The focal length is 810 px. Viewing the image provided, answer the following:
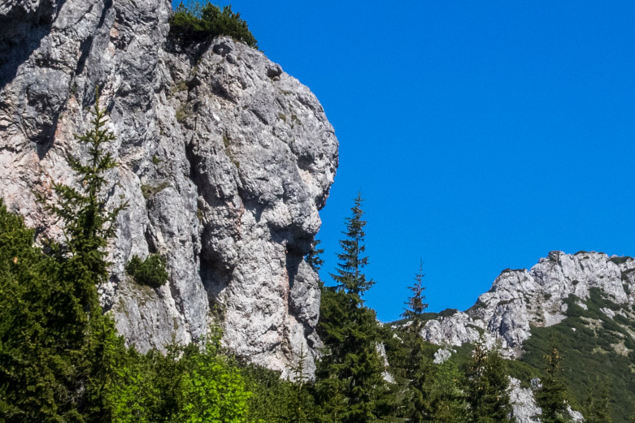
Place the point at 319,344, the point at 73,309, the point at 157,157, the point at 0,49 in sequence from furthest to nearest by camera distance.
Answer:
1. the point at 319,344
2. the point at 157,157
3. the point at 0,49
4. the point at 73,309

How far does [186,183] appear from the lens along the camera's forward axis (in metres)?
55.6

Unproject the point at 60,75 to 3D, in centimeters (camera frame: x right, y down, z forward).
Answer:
(-1313, -711, 4502)

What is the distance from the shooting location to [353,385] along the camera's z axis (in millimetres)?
46681

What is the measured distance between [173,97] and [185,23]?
6358 mm

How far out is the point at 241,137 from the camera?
196 ft

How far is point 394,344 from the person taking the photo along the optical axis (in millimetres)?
57826

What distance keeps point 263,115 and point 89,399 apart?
153ft

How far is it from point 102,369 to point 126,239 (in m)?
32.4

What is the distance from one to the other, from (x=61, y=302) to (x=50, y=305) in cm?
29

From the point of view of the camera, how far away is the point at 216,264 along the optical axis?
191 ft

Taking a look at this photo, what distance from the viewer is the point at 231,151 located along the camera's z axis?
194ft

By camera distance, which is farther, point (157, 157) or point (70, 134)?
point (157, 157)

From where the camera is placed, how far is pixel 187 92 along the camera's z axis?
60413 millimetres

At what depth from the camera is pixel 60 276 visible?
1611cm

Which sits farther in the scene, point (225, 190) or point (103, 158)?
point (225, 190)

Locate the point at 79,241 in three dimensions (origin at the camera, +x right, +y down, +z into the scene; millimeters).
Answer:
(-4410, 581, 16226)

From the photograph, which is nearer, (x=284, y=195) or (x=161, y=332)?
(x=161, y=332)

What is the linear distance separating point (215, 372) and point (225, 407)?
262cm

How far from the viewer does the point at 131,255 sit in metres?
48.0

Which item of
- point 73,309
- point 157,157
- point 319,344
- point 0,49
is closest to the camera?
point 73,309

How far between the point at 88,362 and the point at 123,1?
131 ft

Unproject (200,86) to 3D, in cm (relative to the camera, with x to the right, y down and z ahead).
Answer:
(-815, -899, 6064)
